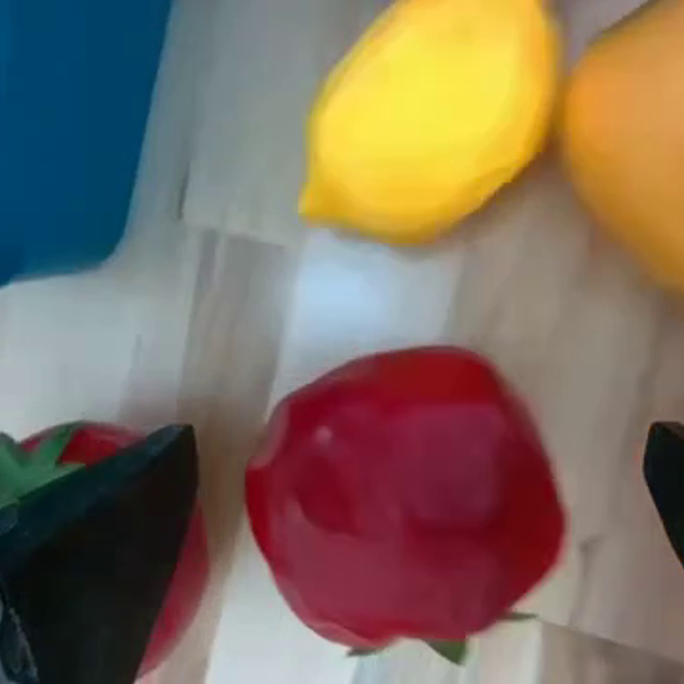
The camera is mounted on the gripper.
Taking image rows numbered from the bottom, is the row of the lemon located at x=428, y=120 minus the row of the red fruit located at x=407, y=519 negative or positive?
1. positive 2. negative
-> 1. positive
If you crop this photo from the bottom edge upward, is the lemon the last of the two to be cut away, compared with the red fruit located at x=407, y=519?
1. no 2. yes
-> 2. yes
